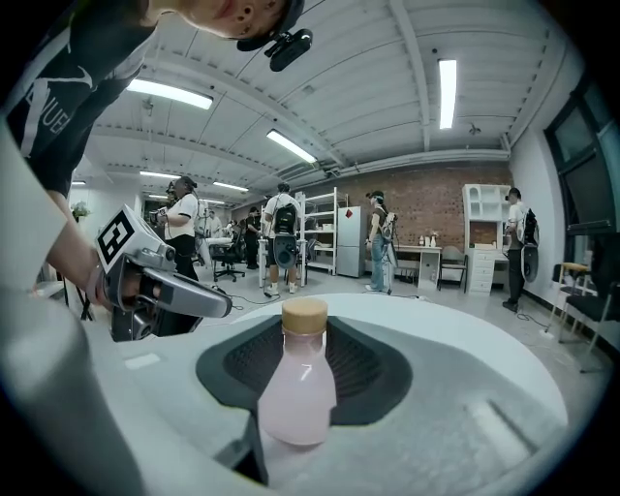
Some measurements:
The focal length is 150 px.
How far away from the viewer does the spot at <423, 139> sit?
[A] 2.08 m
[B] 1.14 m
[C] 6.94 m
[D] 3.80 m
[A]
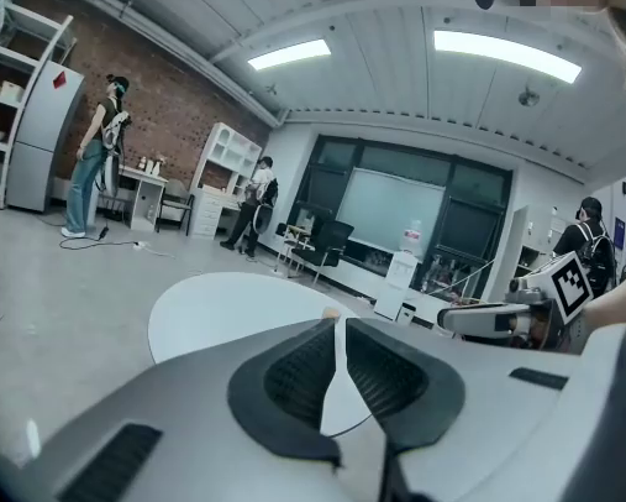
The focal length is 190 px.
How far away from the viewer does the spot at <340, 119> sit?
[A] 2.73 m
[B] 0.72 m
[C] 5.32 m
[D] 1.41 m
[A]
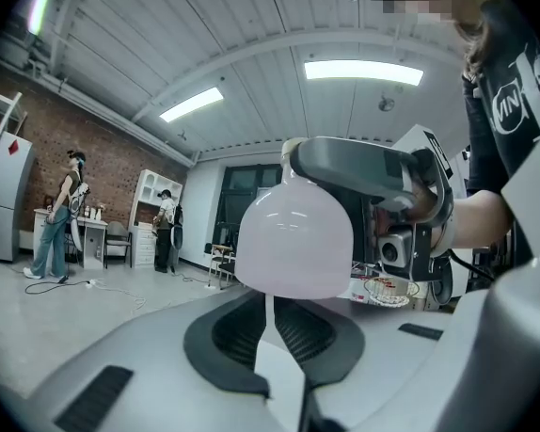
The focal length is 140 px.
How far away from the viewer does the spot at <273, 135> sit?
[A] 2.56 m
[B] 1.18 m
[A]
